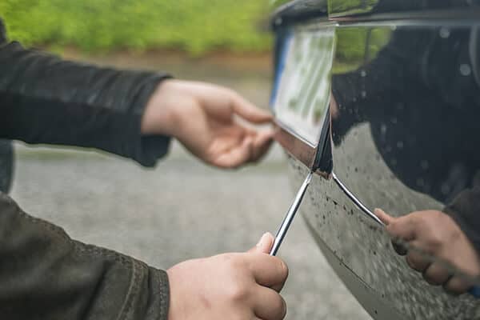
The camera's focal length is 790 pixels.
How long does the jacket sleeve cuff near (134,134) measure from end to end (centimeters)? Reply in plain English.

14 centimeters or so.

